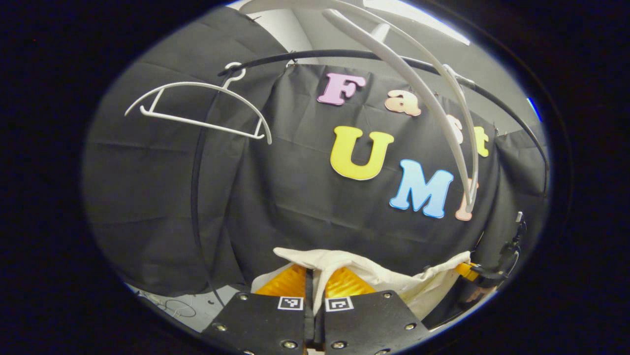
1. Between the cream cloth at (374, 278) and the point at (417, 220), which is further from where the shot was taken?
The point at (417, 220)
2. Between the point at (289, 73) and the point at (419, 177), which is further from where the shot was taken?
The point at (289, 73)
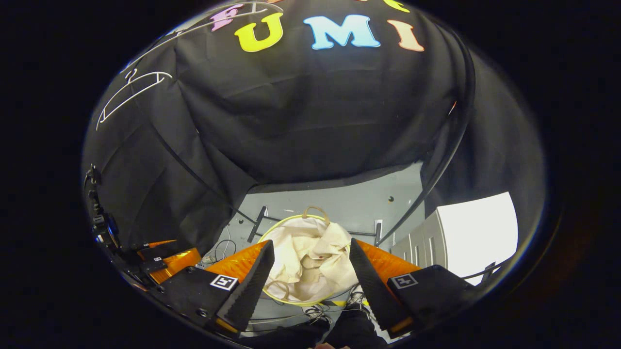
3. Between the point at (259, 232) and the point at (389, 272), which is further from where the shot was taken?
The point at (259, 232)
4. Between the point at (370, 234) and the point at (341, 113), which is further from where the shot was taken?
The point at (370, 234)
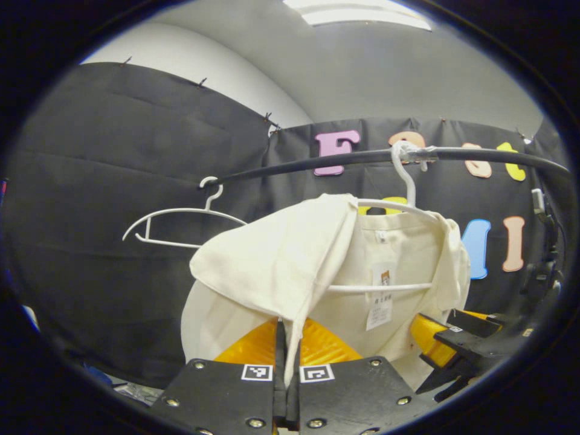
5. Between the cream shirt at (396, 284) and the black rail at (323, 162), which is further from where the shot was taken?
The black rail
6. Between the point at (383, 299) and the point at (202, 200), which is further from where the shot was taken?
The point at (202, 200)
